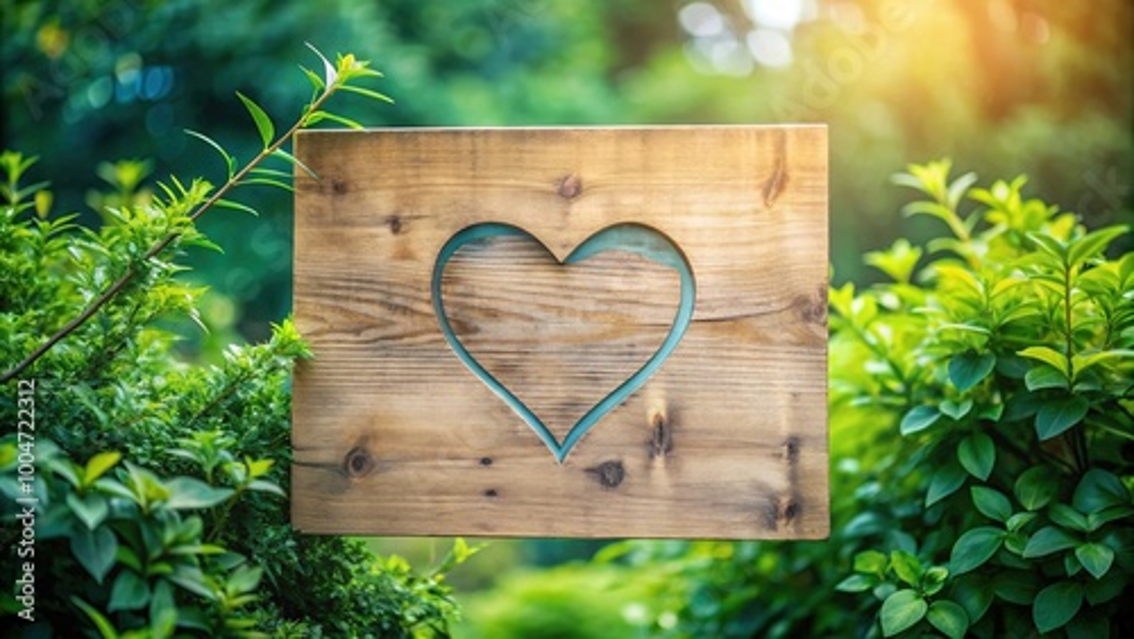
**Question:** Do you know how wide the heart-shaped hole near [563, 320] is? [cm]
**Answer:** 19.7 cm wide.

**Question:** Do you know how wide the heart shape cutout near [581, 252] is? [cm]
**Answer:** 19.7 cm wide.

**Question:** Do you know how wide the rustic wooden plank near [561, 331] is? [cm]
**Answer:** 40.7 cm wide.

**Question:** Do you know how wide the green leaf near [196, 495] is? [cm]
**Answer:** 2.0 cm wide.

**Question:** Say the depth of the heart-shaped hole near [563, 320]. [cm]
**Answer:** The depth is 118.3 cm.

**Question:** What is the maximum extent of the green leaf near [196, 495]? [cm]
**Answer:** That's around 3.9 cm.

